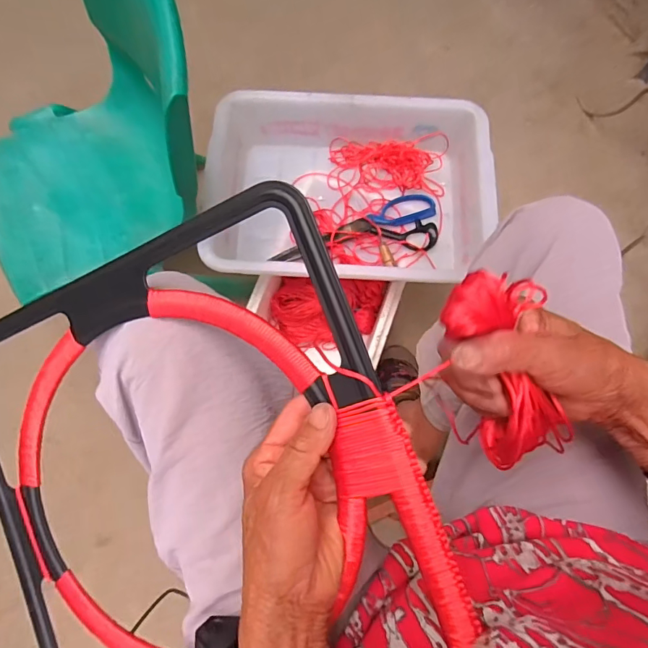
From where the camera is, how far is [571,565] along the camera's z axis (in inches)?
10.65

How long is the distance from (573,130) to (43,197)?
1031 mm

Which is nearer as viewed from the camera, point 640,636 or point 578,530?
point 640,636

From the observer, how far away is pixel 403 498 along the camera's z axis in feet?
0.855

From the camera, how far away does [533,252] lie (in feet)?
1.294

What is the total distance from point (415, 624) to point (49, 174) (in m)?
0.692

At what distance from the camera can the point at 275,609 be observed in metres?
0.230

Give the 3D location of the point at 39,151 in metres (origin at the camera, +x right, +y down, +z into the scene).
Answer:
(-0.409, -0.248, 0.624)

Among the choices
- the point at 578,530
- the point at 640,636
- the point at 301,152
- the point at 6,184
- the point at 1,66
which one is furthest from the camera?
the point at 1,66

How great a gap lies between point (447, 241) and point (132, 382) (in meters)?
0.553

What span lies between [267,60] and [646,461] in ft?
3.642

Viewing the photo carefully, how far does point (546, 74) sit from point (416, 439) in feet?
2.968

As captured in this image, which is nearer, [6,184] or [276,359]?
[276,359]

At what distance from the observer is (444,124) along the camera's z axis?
2.256ft

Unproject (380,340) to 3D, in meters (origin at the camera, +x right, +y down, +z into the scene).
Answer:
(0.087, 0.025, 0.665)

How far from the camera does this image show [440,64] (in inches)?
39.32

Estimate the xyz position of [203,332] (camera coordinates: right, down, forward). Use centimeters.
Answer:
(-8.4, 0.6, 30.4)

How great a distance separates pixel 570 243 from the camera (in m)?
0.381

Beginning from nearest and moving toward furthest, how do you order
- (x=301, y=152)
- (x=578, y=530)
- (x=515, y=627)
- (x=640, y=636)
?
(x=640, y=636) → (x=515, y=627) → (x=578, y=530) → (x=301, y=152)

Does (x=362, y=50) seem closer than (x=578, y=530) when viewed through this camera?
No

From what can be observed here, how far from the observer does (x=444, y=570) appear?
25.7 cm

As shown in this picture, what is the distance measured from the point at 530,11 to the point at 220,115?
853mm

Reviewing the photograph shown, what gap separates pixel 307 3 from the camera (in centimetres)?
103.9
